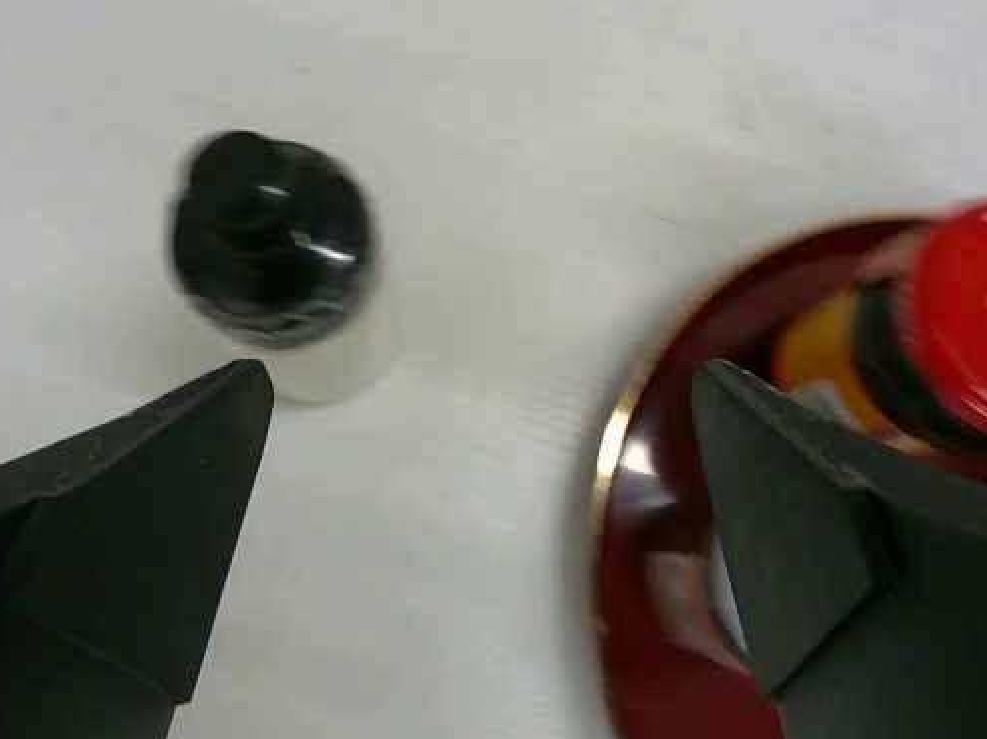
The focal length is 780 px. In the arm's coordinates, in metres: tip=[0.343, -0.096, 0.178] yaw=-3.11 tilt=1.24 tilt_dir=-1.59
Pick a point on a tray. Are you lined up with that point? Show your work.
Tray: at (639, 601)
Going straight down, the gripper lands at: (436, 479)
Offset right in the image ~ 0.079 m
Offset up in the image ~ -0.046 m
Image right, in the arm's axes = (cos(yaw), sin(yaw)) = (cos(-3.11), sin(-3.11)) = (-1.000, -0.032)
Image up, in the arm's axes = (-sin(yaw), cos(yaw)) = (0.032, -1.000)
Move = offset right * image right + offset up * image up = 0.079 * (-1.000, -0.032) + (-0.046) * (0.032, -1.000) = (-0.080, 0.043) m
Goal = tip + move = (0.343, -0.096) + (-0.080, 0.043) = (0.263, -0.053) m
Length of the move = sqrt((-0.080)**2 + 0.043**2) = 0.091 m
Lined up (within 0.02 m)? 0.091 >= 0.02, so no
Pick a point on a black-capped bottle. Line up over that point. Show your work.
Black-capped bottle: at (270, 244)
Going straight down, the gripper lands at: (436, 479)
Offset right in the image ~ -0.050 m
Offset up in the image ~ 0.047 m
Image right, in the arm's axes = (cos(yaw), sin(yaw)) = (cos(-3.11), sin(-3.11)) = (-1.000, -0.032)
Image up, in the arm's axes = (-sin(yaw), cos(yaw)) = (0.032, -1.000)
Move = offset right * image right + offset up * image up = -0.050 * (-1.000, -0.032) + 0.047 * (0.032, -1.000) = (0.052, -0.045) m
Goal = tip + move = (0.343, -0.096) + (0.052, -0.045) = (0.395, -0.141) m
Length of the move = sqrt(0.052**2 + (-0.045)**2) = 0.069 m
Lined up already (within 0.02 m)? 0.069 >= 0.02, so no
